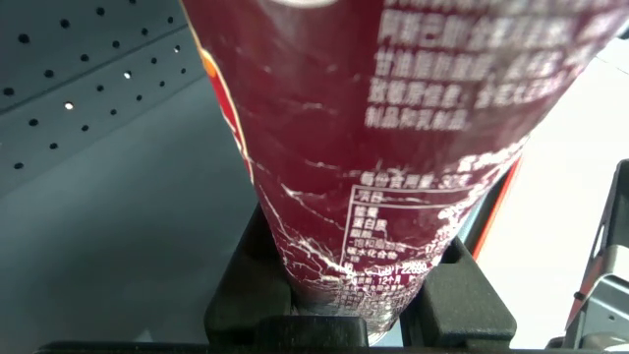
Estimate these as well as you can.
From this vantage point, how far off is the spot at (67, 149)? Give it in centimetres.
25.1 cm

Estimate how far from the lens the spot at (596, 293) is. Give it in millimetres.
414 mm

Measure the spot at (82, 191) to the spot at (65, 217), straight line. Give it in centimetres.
2.3 cm

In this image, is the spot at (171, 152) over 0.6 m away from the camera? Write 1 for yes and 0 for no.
0

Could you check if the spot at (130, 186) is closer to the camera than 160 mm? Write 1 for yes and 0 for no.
0

